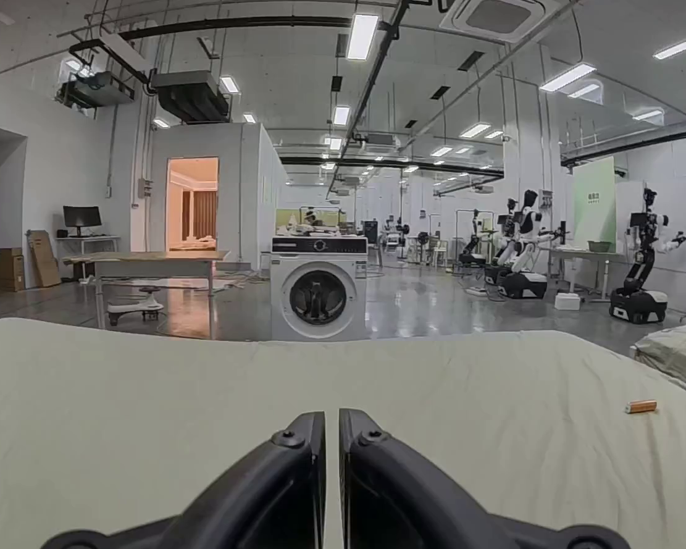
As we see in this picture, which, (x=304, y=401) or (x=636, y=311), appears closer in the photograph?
(x=304, y=401)

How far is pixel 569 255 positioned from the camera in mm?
4393

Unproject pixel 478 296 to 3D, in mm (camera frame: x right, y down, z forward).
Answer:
(2065, 348, 5110)

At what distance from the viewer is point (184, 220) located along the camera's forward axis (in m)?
7.170

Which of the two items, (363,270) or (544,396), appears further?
(363,270)

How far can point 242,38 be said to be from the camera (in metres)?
6.539

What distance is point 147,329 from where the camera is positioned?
9.441ft

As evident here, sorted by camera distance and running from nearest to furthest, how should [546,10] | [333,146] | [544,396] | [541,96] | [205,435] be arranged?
1. [205,435]
2. [544,396]
3. [546,10]
4. [541,96]
5. [333,146]

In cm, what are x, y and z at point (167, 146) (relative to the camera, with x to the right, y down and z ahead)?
(-370.9, -268.4, 650.1)

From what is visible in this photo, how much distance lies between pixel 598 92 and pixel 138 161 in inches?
444.09

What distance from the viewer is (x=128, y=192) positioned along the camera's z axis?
580.1 centimetres

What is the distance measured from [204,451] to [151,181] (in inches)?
296.30

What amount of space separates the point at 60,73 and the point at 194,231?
5.427 m

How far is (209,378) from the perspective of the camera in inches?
27.66

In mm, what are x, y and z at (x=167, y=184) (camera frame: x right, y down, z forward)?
(-3693, -1867, 6639)

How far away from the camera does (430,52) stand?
7077mm

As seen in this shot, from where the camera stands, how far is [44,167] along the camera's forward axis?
4142 mm

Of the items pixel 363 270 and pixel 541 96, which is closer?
pixel 363 270

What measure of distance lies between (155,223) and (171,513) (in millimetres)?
7486

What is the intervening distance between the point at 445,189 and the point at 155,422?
28.242 feet

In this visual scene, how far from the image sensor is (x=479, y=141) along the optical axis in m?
8.333

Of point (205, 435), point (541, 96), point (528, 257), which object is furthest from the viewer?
point (541, 96)

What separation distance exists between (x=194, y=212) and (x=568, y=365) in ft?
24.967
